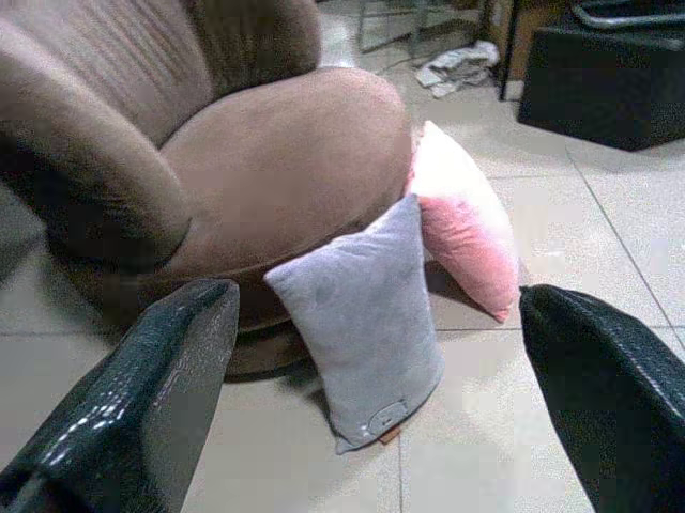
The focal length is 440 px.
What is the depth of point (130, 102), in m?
0.838
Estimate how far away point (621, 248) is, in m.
1.098
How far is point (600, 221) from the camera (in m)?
1.177
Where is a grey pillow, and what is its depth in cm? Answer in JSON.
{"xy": [353, 294], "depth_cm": 62.3}
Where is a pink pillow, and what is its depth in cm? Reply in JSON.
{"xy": [467, 227], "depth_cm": 85.6}
